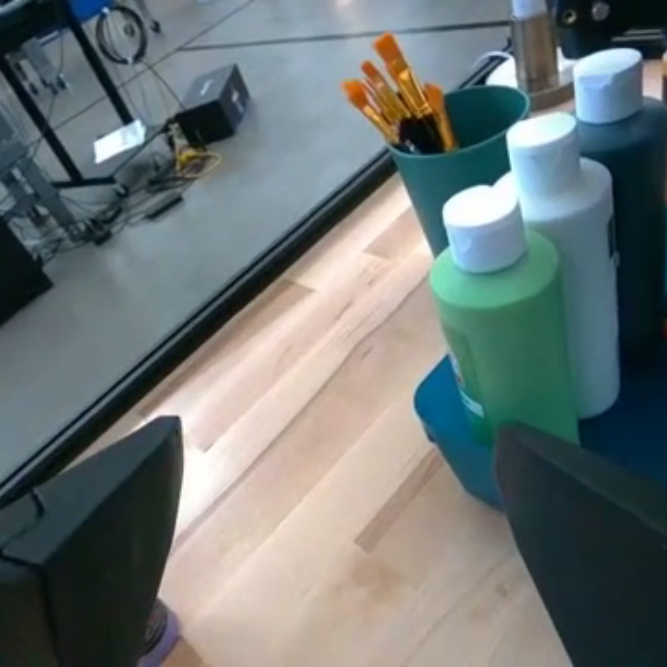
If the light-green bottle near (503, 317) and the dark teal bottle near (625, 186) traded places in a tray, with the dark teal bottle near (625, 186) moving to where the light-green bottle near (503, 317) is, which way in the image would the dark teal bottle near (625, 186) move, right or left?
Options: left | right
left
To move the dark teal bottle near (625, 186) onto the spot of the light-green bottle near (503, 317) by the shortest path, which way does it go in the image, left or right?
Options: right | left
left
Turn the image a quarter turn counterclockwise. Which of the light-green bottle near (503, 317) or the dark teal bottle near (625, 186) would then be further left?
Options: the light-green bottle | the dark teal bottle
the dark teal bottle
